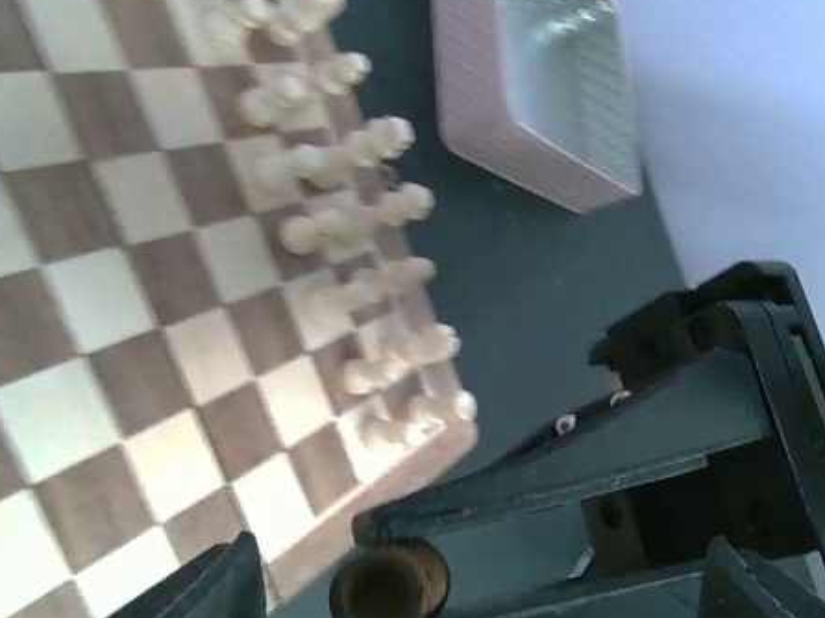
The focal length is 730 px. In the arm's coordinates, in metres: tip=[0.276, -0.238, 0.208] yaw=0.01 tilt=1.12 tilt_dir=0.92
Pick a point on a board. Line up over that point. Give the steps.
Board: pixel (113, 365)
Going straight down, the gripper lands at: (335, 584)
Offset right in the image ≈ 0.022 m (measured parallel to the ground, though from here the point appears left of the landing spot)
Offset up in the image ≈ 0.069 m
Image right, in the arm's axes = (cos(yaw), sin(yaw)) = (cos(0.01), sin(0.01)) = (1.000, 0.010)
Image up, in the arm's axes = (-sin(yaw), cos(yaw)) = (-0.010, 1.000)
Move = offset right * image right + offset up * image up = 0.022 * (1.000, 0.010) + 0.069 * (-0.010, 1.000) = (0.021, 0.069) m
Target = tip + move = (0.276, -0.238) + (0.021, 0.069) = (0.297, -0.169) m
Distance to move = sqrt(0.021^2 + 0.069^2) = 0.072 m
Lined up before the move (within 0.02 m)? 0.072 >= 0.02, so no
